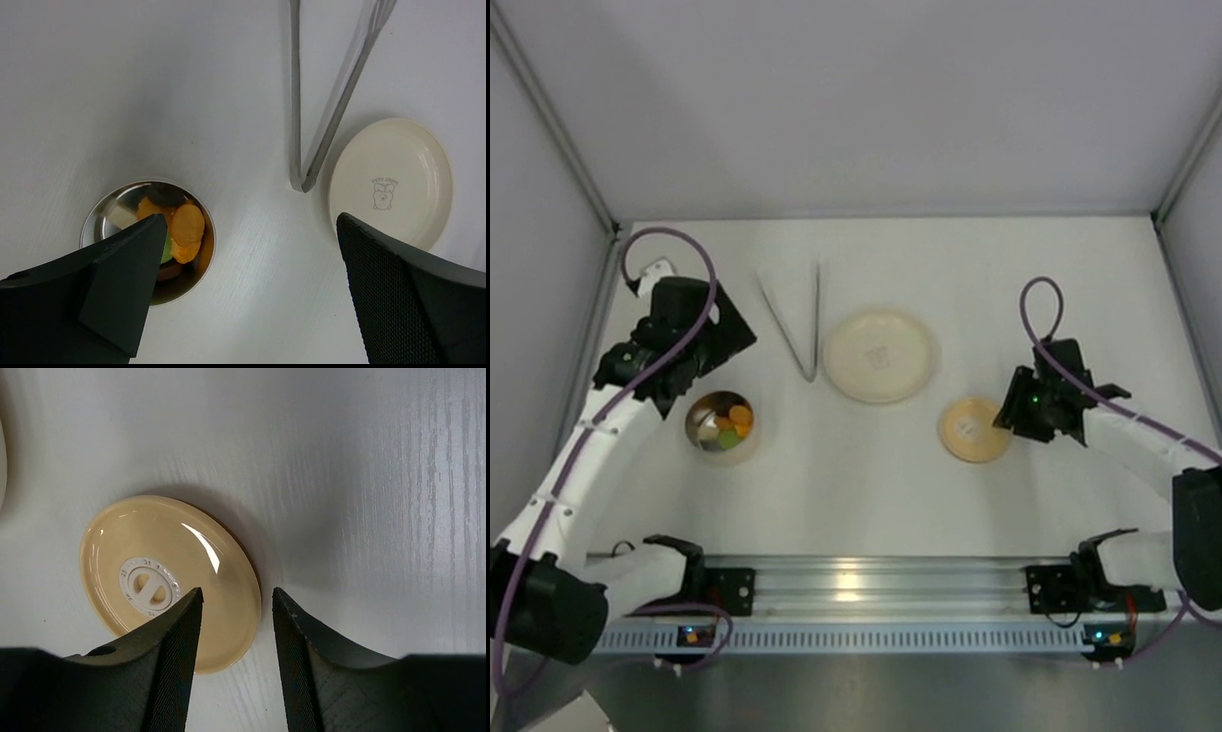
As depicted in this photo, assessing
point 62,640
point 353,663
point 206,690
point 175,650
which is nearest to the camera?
point 353,663

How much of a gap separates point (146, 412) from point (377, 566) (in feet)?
0.431

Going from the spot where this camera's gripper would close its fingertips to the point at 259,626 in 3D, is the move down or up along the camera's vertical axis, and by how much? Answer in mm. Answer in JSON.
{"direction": "down", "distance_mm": 22}

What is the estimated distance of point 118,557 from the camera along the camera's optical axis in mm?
174

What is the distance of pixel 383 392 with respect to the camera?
0.355 feet

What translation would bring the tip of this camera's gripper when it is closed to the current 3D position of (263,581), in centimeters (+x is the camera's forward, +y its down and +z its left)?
(0.9, -0.5, -1.5)

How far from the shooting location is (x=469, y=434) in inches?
4.12

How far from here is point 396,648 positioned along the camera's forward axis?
0.484 ft

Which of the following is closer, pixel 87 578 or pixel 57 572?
pixel 87 578

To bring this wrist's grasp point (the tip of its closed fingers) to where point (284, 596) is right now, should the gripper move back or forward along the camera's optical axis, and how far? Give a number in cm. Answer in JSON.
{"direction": "back", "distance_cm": 2.1}

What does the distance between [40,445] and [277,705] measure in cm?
21.8

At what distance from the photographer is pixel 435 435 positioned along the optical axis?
0.354 feet

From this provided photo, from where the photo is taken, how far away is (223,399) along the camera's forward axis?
12.9cm

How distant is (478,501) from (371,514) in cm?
3.8

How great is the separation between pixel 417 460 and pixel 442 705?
107mm

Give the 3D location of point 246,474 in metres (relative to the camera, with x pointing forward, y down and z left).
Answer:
(0.139, -0.036, -0.002)

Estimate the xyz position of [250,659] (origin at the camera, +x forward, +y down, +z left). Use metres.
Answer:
(0.185, 0.067, -0.005)

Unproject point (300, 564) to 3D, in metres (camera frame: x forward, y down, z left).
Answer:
(0.148, 0.006, -0.028)

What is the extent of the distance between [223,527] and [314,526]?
4.6cm

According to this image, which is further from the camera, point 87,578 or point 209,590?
point 87,578

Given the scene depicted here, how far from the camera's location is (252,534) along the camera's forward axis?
0.492 ft

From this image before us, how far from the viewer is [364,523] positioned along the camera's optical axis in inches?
5.08

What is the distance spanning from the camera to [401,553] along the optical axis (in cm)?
12.9

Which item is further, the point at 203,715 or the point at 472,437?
the point at 203,715

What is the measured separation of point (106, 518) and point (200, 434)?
0.071m

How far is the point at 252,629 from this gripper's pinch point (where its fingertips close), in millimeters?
25

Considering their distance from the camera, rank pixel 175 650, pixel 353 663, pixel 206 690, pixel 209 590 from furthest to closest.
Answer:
pixel 206 690, pixel 209 590, pixel 175 650, pixel 353 663
